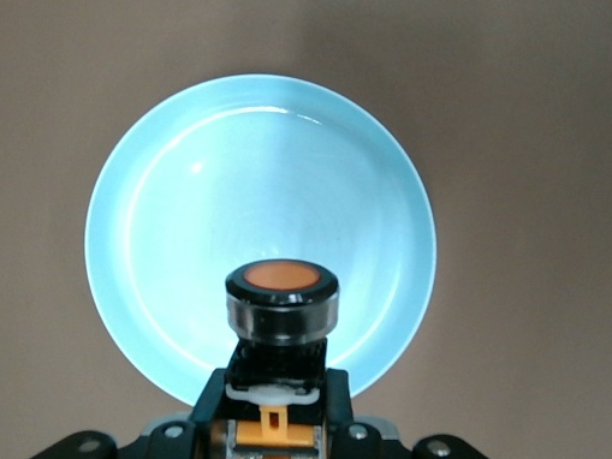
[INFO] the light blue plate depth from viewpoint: 0.254 meters.
